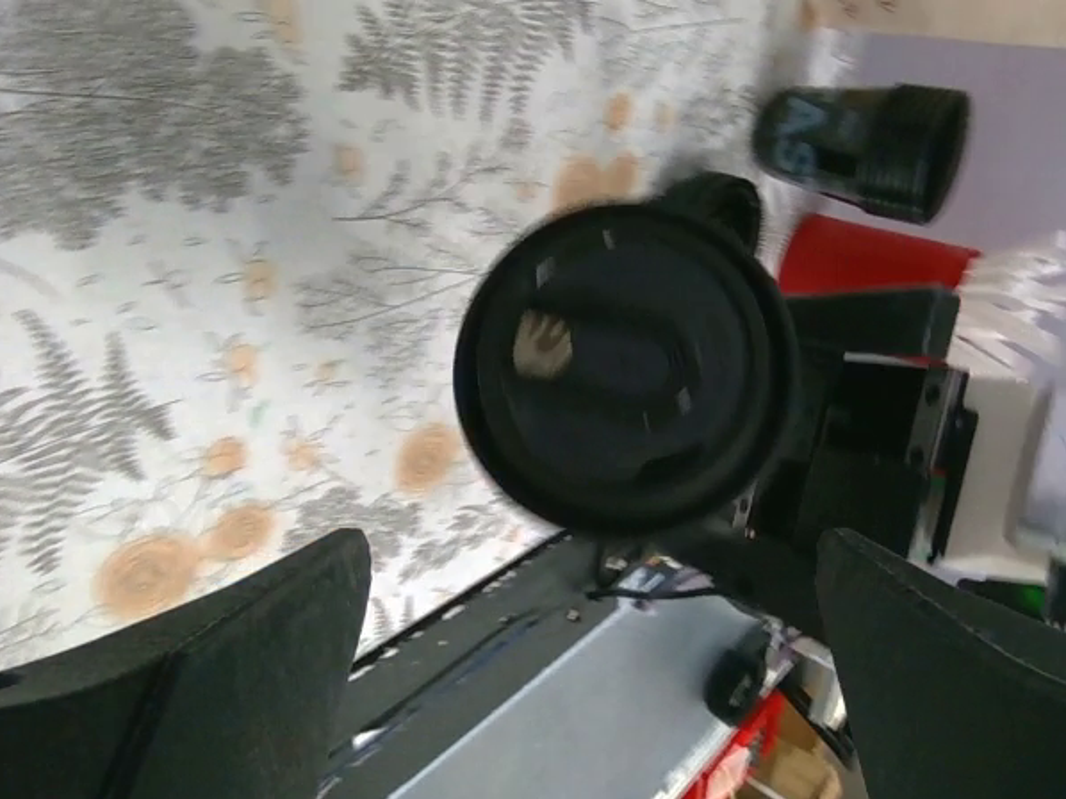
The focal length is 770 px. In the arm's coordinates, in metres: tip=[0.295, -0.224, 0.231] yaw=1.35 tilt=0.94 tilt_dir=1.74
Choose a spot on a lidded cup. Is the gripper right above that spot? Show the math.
Lidded cup: pixel (626, 375)
Where the gripper would land: (102, 280)
Offset right in the image ≈ 0.038 m
Offset up in the image ≈ 0.013 m (measured in the arm's xy plane; from this camera angle, the point appears below the landing spot)
Image right, in the arm's axes = (cos(yaw), sin(yaw)) = (cos(1.35), sin(1.35)) = (0.219, 0.976)
Image up, in the arm's axes = (-sin(yaw), cos(yaw)) = (-0.976, 0.219)
Move = offset right × image right + offset up × image up = 0.038 × (0.219, 0.976) + 0.013 × (-0.976, 0.219) = (-0.004, 0.040) m
Target = tip + move = (0.295, -0.224) + (-0.004, 0.040) = (0.291, -0.184) m
Distance to move = √((-0.004)² + 0.040²) = 0.040 m
Lined up (within 0.02 m)? 0.040 ≥ 0.02, so no
